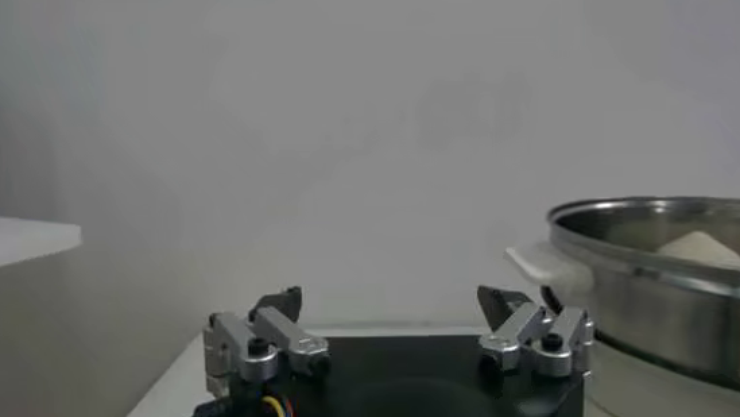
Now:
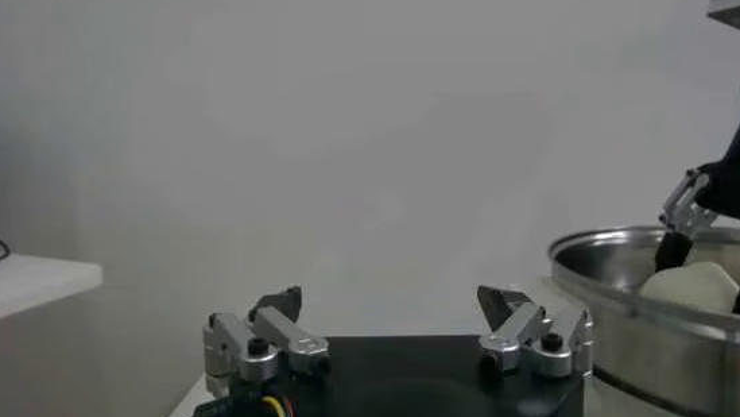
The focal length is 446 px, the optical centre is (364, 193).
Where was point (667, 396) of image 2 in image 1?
[669, 355]
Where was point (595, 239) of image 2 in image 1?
[596, 208]
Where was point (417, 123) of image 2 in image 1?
[412, 92]
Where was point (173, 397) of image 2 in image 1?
[156, 369]
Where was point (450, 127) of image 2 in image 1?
[446, 97]
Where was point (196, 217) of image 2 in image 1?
[181, 185]
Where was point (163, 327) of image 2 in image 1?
[147, 298]
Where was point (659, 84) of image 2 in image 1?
[657, 58]
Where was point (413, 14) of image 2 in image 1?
out of view
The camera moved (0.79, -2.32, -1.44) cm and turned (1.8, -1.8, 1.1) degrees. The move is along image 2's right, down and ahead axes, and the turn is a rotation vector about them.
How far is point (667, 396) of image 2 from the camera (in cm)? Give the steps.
In image 1: (669, 355)
Lens distortion: small
With the camera's turn undone = (669, 355) rotated by (-1.8, 1.8, -1.1) degrees = (697, 369)
Disparity in x = 697 - 667 = 30 px
Pixels from centre = 697 - 364 = 333 px
Depth = (focal length × move right - pixels from centre × move ahead) / disparity = (446 × 0.79 - 333 × (-1.44)) / 30 = (352.34 - (-479.52)) / 30 = 831.86 / 30 = 27.7 cm
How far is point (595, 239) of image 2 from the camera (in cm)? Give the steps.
In image 1: (596, 208)
Lens distortion: small
With the camera's turn undone = (596, 208) rotated by (-1.8, 1.8, -1.1) degrees = (615, 218)
Disparity in y = 218 - 239 = -21 px
Pixels from centre = 218 - 193 = 25 px
Depth = (focal length × move down - pixels from centre × move ahead) / disparity = (446 × (-2.32) - 25 × (-1.44)) / (-21) = (-1034.72 - (-36)) / (-21) = -998.72 / (-21) = 47.6 cm
